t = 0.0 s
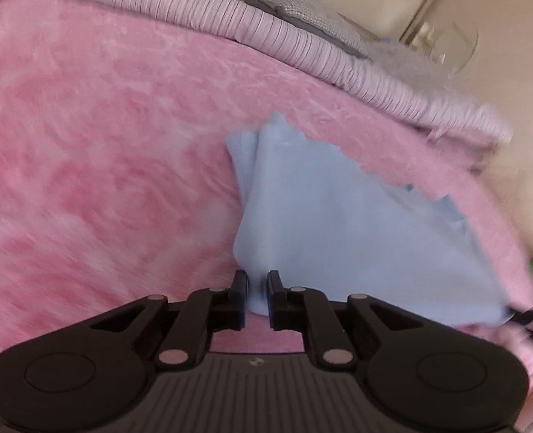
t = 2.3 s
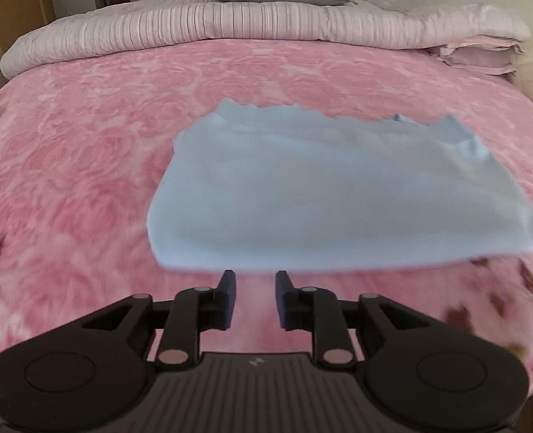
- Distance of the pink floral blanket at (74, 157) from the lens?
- 32.3cm.
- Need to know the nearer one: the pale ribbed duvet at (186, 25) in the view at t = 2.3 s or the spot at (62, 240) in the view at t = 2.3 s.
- The spot at (62, 240) in the view at t = 2.3 s.
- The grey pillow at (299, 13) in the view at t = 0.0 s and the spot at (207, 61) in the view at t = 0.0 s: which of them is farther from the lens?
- The grey pillow at (299, 13) in the view at t = 0.0 s.
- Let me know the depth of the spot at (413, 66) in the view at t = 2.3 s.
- 60.0cm.
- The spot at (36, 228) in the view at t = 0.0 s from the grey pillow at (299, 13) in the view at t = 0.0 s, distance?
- 75.3cm.
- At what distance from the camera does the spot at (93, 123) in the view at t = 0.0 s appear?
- 21.9cm.
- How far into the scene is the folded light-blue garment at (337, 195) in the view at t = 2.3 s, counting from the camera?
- 24.6cm.
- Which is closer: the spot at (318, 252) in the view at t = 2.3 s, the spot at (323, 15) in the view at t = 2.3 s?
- The spot at (318, 252) in the view at t = 2.3 s.
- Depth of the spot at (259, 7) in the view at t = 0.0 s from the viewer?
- 65.2cm.
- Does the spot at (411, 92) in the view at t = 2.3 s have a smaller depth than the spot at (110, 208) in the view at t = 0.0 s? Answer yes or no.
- No.
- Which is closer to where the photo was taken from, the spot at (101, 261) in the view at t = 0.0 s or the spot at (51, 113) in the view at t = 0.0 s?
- The spot at (101, 261) in the view at t = 0.0 s.
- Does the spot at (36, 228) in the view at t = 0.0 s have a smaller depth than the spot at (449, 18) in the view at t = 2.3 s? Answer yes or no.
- Yes.
